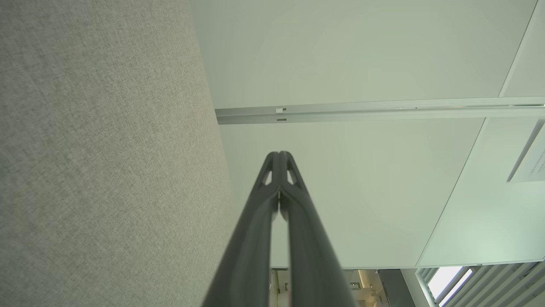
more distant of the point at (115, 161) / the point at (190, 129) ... the point at (190, 129)
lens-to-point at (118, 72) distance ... 17.5 centimetres
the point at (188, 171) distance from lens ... 28.8 centimetres
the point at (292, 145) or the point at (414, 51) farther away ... the point at (292, 145)
